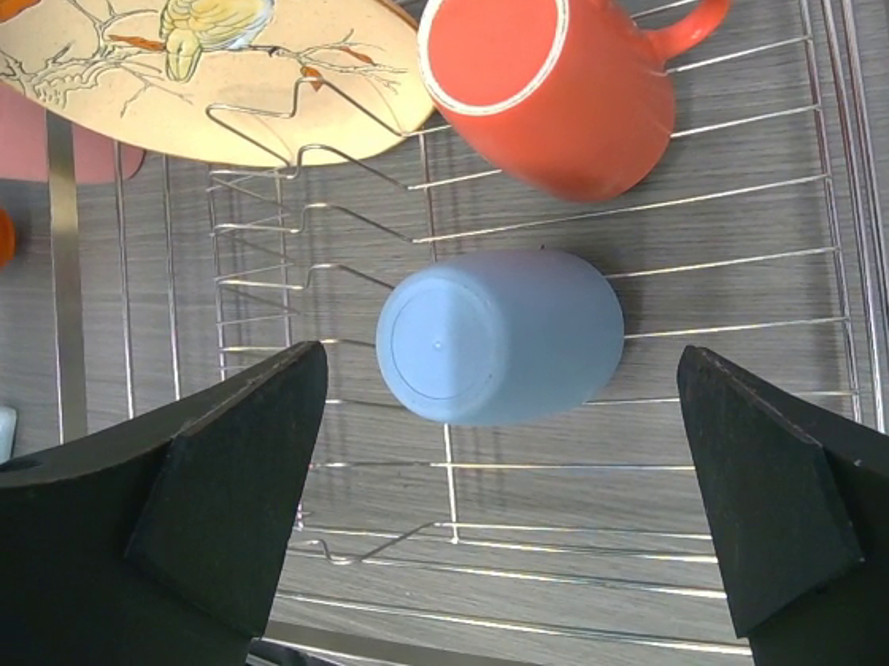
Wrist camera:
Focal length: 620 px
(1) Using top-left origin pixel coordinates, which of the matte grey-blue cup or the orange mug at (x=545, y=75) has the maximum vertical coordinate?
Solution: the matte grey-blue cup
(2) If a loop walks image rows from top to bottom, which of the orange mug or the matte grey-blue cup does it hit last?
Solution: the matte grey-blue cup
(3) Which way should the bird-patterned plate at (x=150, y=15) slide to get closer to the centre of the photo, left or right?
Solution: right
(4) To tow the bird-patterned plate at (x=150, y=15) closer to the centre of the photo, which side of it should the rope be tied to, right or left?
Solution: right
